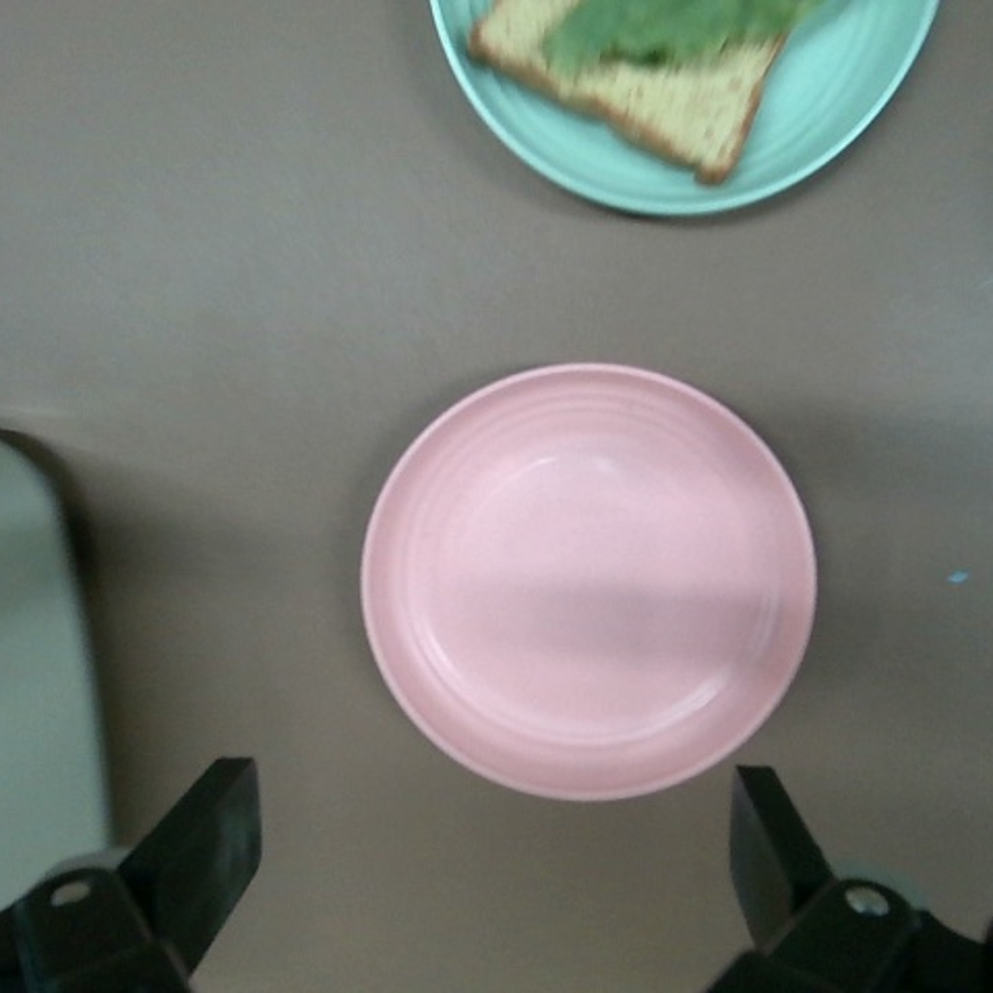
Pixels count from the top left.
Does the robot need to move its hand up or down, as its camera sees things, to point at the light blue plate @ (840, 67)?
Answer:
up
which direction should the robot hand go, and how much, to face the pink plate @ (588, 569) straight on
Answer in cm.
Answer:
right: 3 centimeters, then up: 1 centimeter
By how much should the gripper move forward to bring its tips level with the light blue plate @ (840, 67), in cm?
Answer:
18 centimeters
